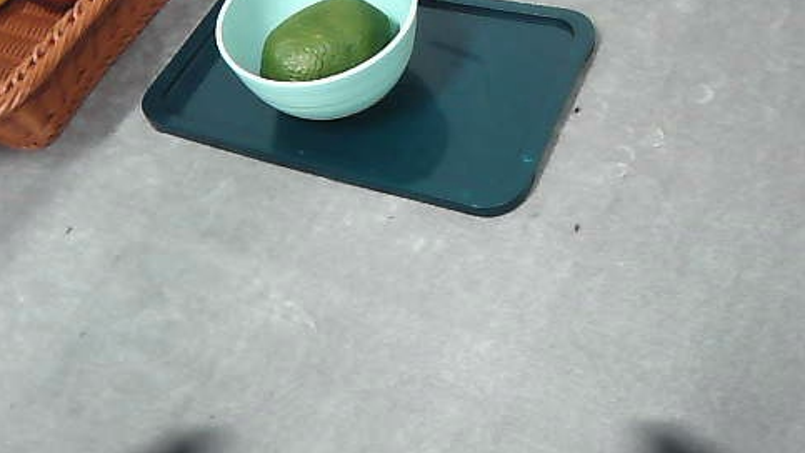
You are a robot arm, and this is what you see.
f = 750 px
Is the pale turquoise ceramic bowl located at <315, 95> currently left of the gripper? Return a boolean. True
which way should the gripper go, right or left, to line up with the oval avocado? Left
